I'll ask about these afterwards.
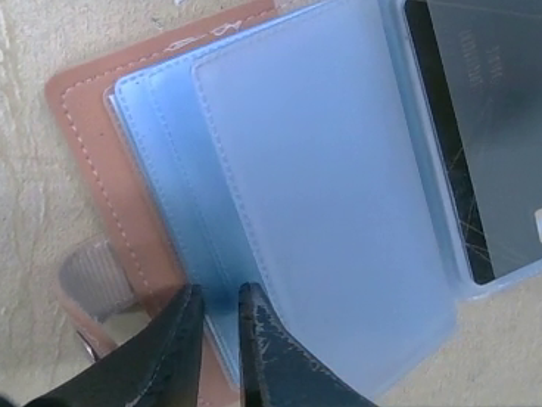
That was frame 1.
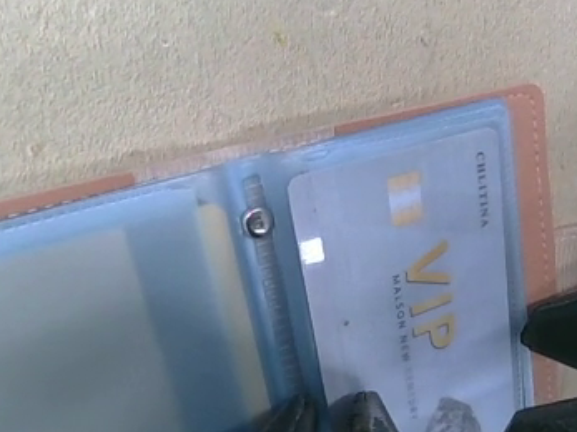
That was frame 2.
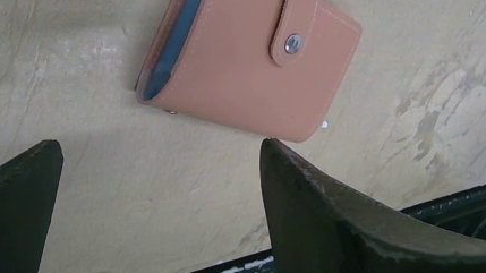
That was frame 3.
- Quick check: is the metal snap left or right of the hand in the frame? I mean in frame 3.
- Right
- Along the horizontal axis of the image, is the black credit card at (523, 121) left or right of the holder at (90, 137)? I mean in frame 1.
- Right
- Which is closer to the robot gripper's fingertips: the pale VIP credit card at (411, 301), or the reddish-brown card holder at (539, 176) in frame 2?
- The pale VIP credit card
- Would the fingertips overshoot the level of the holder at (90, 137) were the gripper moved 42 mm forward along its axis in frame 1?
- Yes
